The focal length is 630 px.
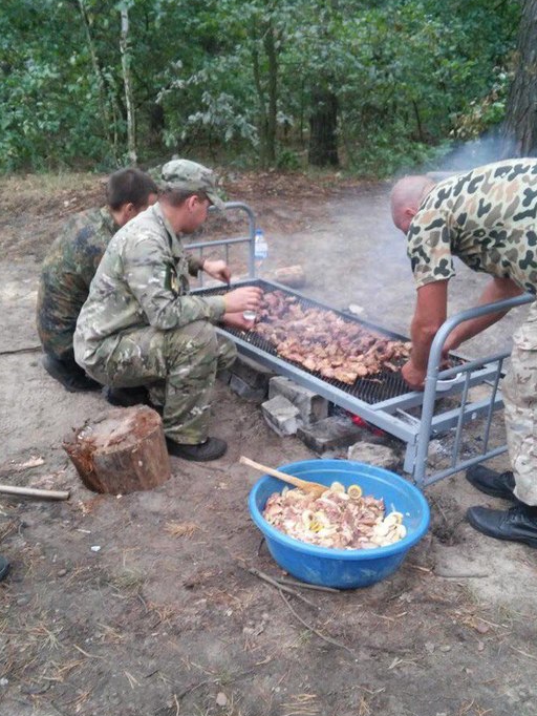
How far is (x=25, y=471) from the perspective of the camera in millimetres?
3743

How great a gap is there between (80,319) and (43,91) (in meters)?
8.96

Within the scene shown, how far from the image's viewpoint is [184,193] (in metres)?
3.68

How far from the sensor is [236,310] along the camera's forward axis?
12.6 feet

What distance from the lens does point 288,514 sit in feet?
9.61

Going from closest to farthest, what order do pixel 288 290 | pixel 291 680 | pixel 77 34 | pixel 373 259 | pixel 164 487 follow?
1. pixel 291 680
2. pixel 164 487
3. pixel 288 290
4. pixel 373 259
5. pixel 77 34

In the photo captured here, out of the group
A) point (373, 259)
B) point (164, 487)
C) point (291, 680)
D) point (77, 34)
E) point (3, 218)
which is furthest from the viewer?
point (77, 34)

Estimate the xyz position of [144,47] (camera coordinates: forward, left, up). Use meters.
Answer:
(10.86, 2.11, 5.26)

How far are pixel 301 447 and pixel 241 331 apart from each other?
118 cm

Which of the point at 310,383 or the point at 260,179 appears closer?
the point at 310,383

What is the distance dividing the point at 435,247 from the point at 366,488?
4.04ft

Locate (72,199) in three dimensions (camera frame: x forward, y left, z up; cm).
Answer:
(956, 295, 237)

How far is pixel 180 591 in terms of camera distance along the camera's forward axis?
2.77m

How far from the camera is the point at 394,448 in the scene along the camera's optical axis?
3.82 meters

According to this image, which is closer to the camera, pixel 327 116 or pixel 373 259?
pixel 373 259

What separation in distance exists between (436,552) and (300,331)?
2063 mm

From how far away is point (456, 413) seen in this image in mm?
3467

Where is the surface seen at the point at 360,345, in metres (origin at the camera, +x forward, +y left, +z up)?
(4.36, -0.64, 0.08)

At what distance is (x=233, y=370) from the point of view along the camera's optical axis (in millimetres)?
4693

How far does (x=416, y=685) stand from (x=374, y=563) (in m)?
0.47

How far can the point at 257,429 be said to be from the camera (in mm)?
4181

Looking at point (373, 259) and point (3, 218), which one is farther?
point (3, 218)

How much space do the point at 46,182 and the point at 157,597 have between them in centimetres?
959
